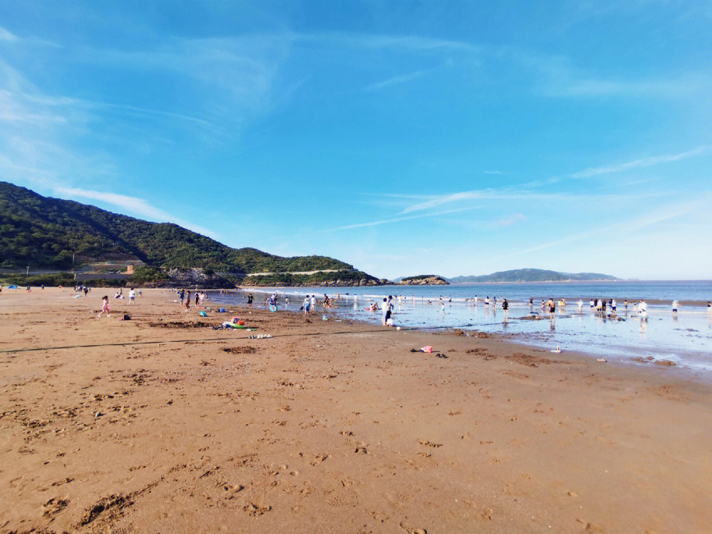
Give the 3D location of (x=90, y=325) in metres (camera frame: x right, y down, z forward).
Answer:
(-14.43, 3.22, 17.71)

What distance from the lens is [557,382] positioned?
9369mm

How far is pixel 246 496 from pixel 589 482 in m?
4.59

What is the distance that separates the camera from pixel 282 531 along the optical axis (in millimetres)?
3430

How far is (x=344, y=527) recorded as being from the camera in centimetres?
353

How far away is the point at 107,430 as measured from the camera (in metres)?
5.61

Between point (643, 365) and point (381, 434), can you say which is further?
point (643, 365)

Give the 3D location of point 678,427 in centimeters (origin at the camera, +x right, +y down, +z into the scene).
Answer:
(626, 314, 635)

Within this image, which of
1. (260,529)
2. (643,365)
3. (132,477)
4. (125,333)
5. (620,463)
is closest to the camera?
(260,529)

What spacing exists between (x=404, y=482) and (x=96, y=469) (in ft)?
13.7

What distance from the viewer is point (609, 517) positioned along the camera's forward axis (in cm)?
381

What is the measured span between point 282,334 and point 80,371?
31.2 feet

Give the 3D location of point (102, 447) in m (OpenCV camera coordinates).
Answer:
(-3.92, 2.80, 5.04)

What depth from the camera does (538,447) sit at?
17.9 ft

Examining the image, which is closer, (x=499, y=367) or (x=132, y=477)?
(x=132, y=477)

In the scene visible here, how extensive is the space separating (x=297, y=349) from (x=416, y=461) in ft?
30.6

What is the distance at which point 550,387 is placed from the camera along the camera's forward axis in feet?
29.0

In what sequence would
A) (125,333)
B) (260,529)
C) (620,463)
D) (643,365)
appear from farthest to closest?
(125,333), (643,365), (620,463), (260,529)

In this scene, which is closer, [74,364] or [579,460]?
[579,460]

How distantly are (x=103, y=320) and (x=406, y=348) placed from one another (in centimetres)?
1843

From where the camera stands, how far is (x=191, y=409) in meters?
6.71

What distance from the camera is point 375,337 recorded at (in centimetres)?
1747

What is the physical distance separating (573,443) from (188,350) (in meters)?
12.4
